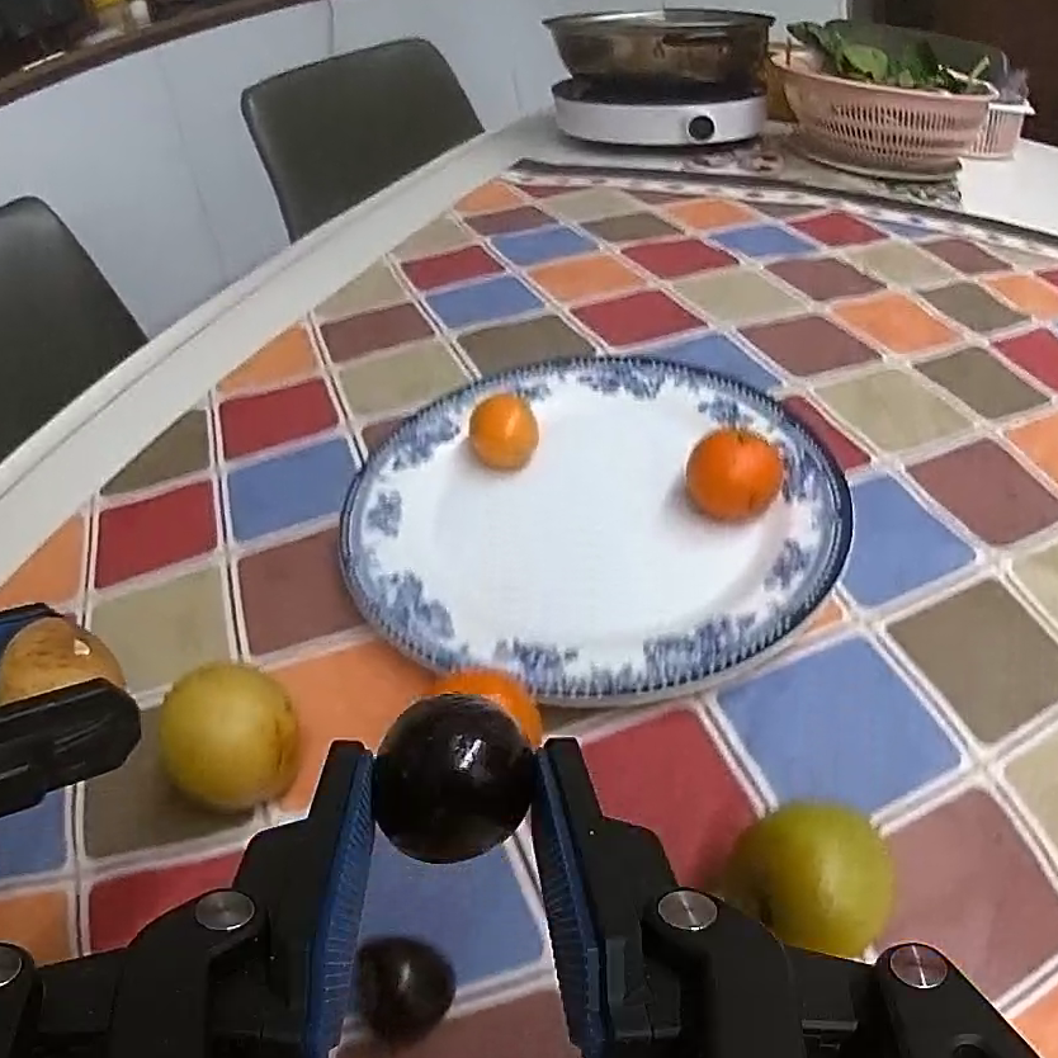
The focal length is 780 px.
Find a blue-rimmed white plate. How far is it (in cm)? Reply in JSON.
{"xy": [577, 575], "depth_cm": 30.8}
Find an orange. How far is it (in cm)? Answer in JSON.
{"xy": [732, 466], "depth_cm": 30.0}
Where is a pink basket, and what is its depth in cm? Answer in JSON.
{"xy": [894, 128], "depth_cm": 56.1}
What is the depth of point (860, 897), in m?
0.159
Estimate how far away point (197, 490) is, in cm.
40.1
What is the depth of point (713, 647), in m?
0.258
